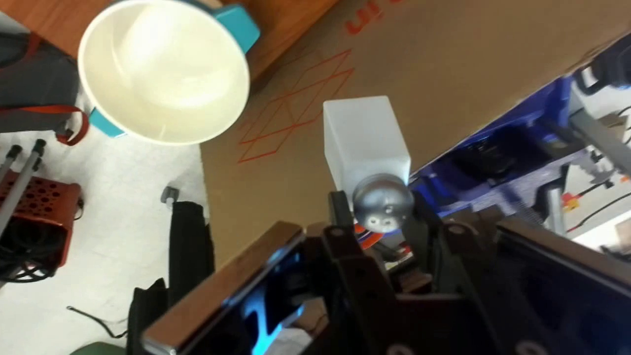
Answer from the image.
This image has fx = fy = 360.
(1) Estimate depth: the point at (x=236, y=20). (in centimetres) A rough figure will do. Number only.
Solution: 26
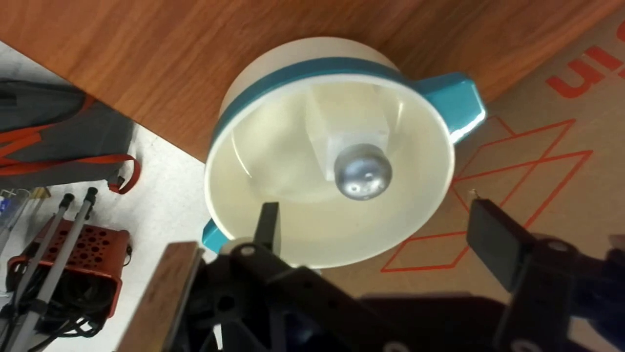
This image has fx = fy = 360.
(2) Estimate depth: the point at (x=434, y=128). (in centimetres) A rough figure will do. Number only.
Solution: 16
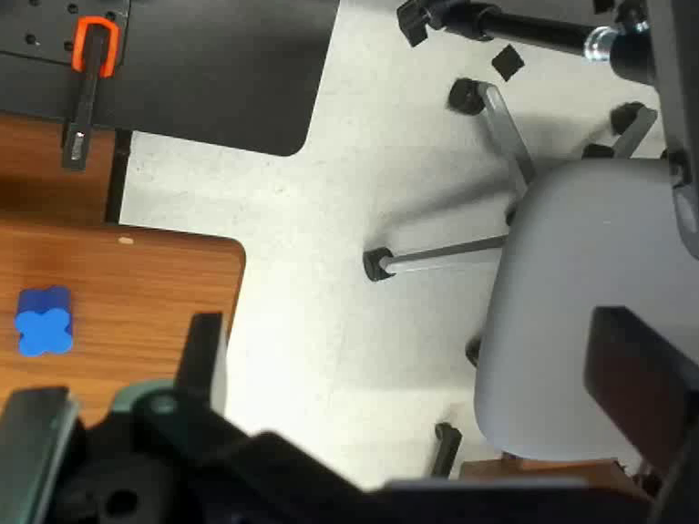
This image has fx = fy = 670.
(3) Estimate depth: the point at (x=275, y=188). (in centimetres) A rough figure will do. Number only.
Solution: 125
